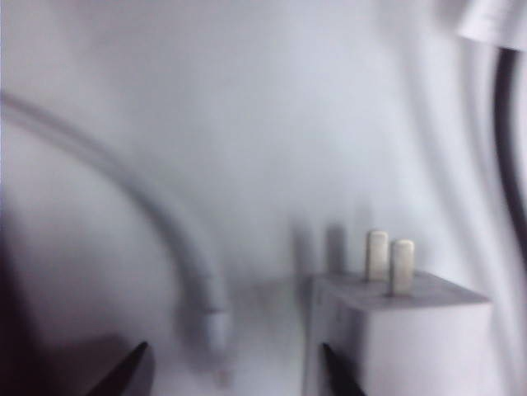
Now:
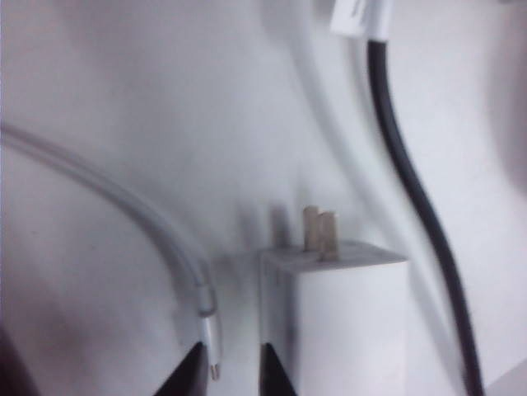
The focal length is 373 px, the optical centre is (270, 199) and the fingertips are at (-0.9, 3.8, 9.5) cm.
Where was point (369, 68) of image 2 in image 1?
[495, 82]
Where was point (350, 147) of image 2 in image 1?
[448, 168]
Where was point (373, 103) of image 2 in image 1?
[492, 122]
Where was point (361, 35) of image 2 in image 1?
[493, 42]
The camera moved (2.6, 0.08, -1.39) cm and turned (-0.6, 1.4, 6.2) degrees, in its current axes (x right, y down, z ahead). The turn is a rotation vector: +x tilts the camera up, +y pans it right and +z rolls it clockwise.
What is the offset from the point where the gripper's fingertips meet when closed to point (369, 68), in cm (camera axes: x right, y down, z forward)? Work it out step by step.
In image 1: (495, 82)
Lens distortion: small
With the camera's turn undone = (495, 82) rotated by (0.6, -1.4, -6.2) degrees = (470, 56)
Shift in x = 470 - 369 = 101 px
Pixels from centre = 470 - 270 = 200 px
Depth = (focal length * move right - pixels from centre * move ahead) / shift = (373 * 2.6 - 200 * (-1.39)) / 101 = (969.8 - (-278)) / 101 = 1247.8 / 101 = 12.4 cm
Right of the camera = (x - centre x) * depth / focal length = (369 - 270) * 12.4 / 373 = 3.3 cm
Down from the camera = (y - centre y) * depth / focal length = (68 - 199) * 12.4 / 373 = -4.4 cm
From the fingertips = (right, down, depth) - fingertips = (3.3, -4.4, 12.4) - (-0.9, 3.8, 9.5) = (4.2, -8.2, 2.9) cm
Would closing now pinch that exact spot? no
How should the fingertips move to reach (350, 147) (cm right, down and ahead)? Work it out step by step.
In image 1: (448, 168)
Lens distortion: small
With the camera's turn undone = (448, 168) rotated by (0.6, -1.4, -6.2) degrees = (433, 146)
Shift in x = 433 - 350 = 83 px
Pixels from centre = 433 - 270 = 163 px
Depth = (focal length * move right - pixels from centre * move ahead) / shift = (373 * 2.6 - 163 * (-1.39)) / 83 = (969.8 - (-226.57)) / 83 = 1196.37 / 83 = 14.4 cm
Right of the camera = (x - centre x) * depth / focal length = (350 - 270) * 14.4 / 373 = 3.1 cm
Down from the camera = (y - centre y) * depth / focal length = (147 - 199) * 14.4 / 373 = -2.0 cm
From the fingertips = (right, down, depth) - fingertips = (3.1, -2.0, 14.4) - (-0.9, 3.8, 9.5) = (4.0, -5.8, 4.9) cm
Would closing now pinch that exact spot? no
